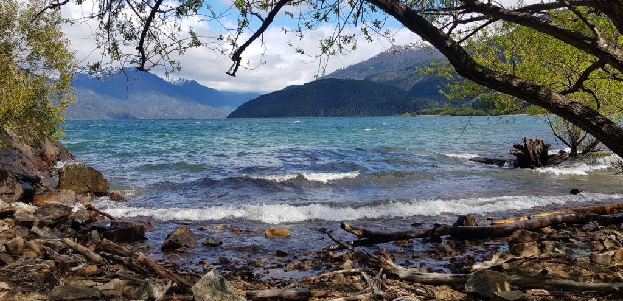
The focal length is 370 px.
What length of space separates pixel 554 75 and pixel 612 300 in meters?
10.9

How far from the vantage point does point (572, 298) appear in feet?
12.9

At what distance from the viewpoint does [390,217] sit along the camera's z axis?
11.1 meters

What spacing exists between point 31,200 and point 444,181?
16.7m

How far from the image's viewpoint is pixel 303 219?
10938 millimetres

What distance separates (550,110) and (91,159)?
32.8 m

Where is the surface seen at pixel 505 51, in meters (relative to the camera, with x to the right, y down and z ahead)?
(8.05, -4.08, 15.12)

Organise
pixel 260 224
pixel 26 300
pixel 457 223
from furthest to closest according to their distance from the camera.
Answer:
pixel 260 224
pixel 457 223
pixel 26 300

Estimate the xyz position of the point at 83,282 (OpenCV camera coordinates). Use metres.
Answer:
(-2.71, 1.57, 4.34)

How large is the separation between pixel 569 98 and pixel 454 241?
13.8 feet

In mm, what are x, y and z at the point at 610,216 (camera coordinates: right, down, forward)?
(6776, 1489, 8273)

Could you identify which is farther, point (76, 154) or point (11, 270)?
point (76, 154)

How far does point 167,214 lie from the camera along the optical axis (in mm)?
11766

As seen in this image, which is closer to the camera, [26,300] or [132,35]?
[26,300]

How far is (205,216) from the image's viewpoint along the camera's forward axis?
11.6 meters

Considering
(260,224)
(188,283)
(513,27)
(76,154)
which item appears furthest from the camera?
(76,154)

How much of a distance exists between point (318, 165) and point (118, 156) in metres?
18.2

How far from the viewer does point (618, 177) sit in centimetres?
1717

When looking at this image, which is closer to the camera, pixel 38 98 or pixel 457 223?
pixel 457 223

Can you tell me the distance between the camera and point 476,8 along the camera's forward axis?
15.6 feet

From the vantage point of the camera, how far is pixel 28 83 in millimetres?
18125

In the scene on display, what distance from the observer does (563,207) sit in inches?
458

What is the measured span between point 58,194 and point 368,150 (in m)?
25.5
